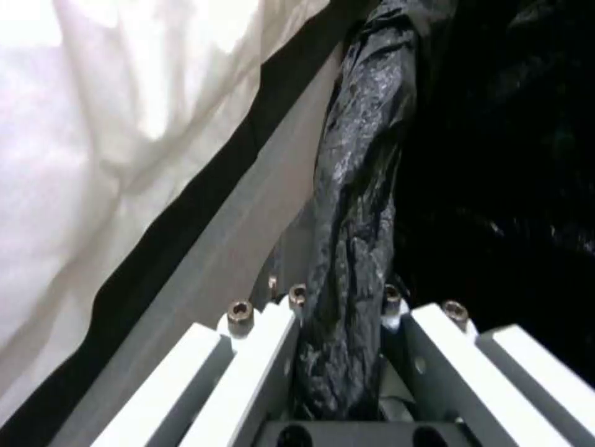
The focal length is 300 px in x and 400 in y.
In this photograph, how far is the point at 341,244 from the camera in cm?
9.9

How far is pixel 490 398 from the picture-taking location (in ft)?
0.20

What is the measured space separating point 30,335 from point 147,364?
0.531 feet

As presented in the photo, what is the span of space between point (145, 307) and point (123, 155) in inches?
7.01

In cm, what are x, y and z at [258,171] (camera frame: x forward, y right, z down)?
(53.8, -6.9, -7.0)

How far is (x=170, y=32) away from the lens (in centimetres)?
26.7

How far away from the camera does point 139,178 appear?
0.29m

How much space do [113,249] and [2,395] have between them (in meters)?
0.11

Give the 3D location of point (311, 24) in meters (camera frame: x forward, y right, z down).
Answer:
(0.630, 0.031, -0.312)

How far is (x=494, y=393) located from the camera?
63 millimetres

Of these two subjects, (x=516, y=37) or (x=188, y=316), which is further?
(x=188, y=316)

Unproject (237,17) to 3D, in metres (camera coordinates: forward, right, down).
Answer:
(0.327, -0.065, -0.168)

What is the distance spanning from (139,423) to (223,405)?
0.02m

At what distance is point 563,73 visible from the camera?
0.16 m

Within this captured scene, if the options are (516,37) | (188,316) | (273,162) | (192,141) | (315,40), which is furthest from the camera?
(315,40)

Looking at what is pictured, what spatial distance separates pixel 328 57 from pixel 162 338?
2.109ft

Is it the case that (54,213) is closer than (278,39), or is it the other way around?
(54,213)

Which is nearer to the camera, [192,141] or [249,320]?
[249,320]

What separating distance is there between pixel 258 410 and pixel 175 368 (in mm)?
22

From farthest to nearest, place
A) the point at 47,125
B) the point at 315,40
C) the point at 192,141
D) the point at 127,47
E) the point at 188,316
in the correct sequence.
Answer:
the point at 315,40 → the point at 188,316 → the point at 192,141 → the point at 127,47 → the point at 47,125

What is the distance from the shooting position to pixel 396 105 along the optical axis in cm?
11.0

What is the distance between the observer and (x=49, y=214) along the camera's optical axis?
8.21 inches

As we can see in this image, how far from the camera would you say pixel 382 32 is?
125 millimetres
